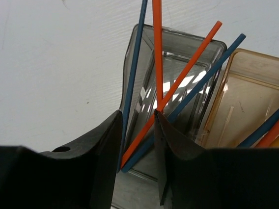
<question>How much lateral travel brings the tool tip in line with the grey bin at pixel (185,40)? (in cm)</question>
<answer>Right 4.1 centimetres</answer>
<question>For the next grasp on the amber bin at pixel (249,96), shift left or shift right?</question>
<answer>Right</answer>
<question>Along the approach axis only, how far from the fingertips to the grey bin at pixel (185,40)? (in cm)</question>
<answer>~6.6 centimetres</answer>
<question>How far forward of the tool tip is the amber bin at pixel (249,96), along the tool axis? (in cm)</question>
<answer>~4.6 centimetres</answer>
